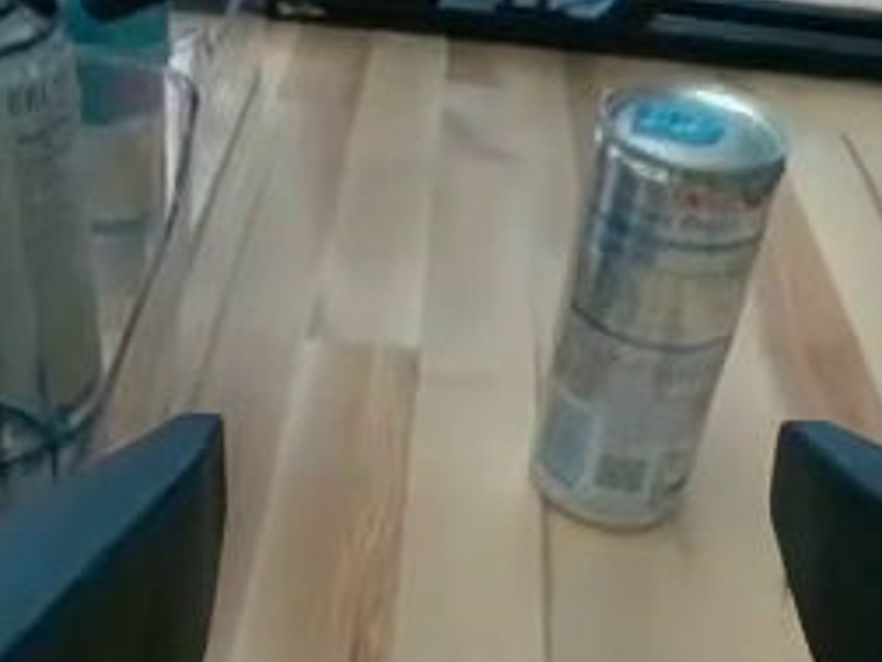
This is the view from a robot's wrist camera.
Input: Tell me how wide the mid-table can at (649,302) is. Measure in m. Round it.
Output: 0.05 m
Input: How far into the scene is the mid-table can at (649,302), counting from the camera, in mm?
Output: 321 mm
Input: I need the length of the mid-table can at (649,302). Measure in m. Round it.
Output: 0.14 m
